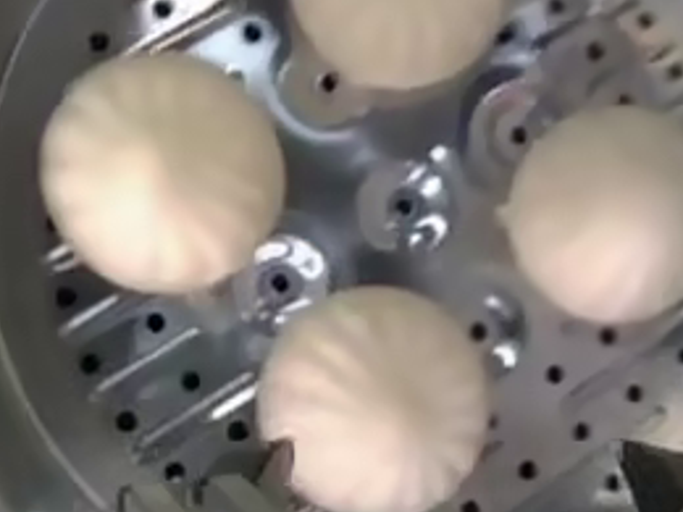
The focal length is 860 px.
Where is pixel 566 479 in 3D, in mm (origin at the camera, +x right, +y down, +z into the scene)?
(81, 81, 305)

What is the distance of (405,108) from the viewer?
0.310m

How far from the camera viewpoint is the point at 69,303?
11.86 inches

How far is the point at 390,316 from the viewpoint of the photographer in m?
0.267

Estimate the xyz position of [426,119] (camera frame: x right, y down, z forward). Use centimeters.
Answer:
(3.1, -4.9, 31.0)

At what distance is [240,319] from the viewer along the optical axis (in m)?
0.302

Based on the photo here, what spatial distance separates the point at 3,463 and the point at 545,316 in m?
0.183

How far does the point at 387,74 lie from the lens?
0.948 ft

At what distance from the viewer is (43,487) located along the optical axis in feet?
0.900

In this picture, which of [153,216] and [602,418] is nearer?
[153,216]

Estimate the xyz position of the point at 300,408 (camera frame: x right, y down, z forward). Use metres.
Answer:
(-0.011, 0.045, 0.256)

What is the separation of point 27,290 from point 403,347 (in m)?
0.129

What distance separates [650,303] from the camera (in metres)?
0.277

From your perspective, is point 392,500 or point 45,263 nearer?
point 392,500

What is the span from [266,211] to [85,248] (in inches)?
2.19

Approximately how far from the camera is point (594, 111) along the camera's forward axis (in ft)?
0.956

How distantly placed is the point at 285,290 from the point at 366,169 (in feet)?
0.169

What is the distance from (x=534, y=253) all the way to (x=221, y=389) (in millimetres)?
117

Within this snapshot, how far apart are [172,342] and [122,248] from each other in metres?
0.050

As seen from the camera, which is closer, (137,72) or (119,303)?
(137,72)

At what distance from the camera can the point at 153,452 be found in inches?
11.68
